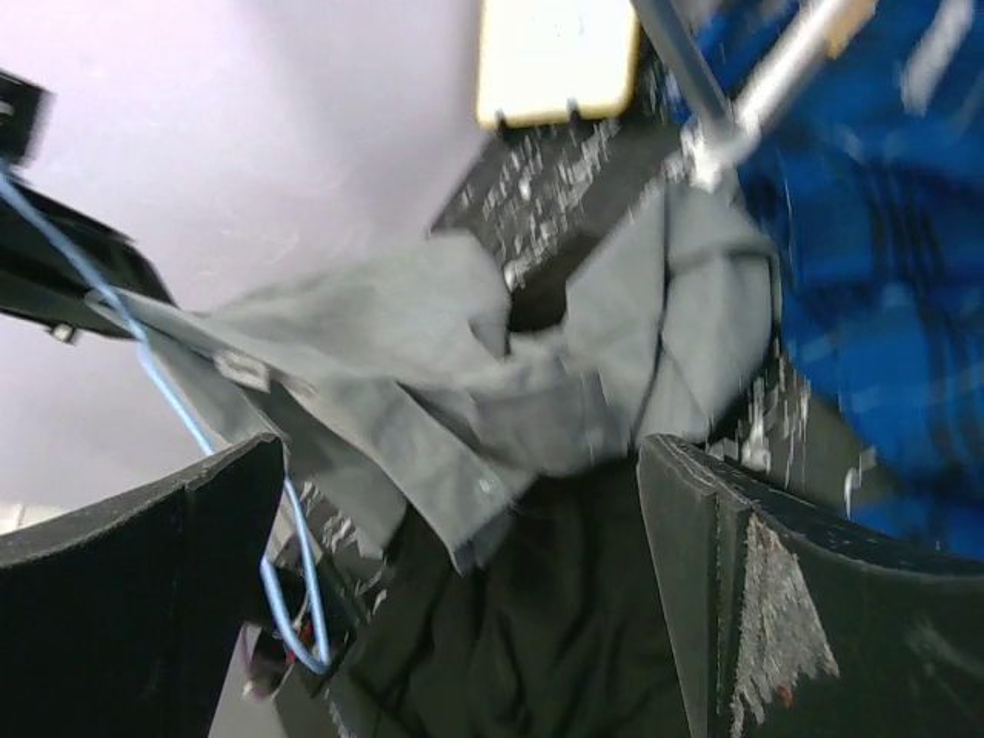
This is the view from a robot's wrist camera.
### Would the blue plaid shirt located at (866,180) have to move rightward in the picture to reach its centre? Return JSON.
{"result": "no"}

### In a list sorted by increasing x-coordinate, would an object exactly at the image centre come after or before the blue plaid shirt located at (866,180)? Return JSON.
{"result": "before"}

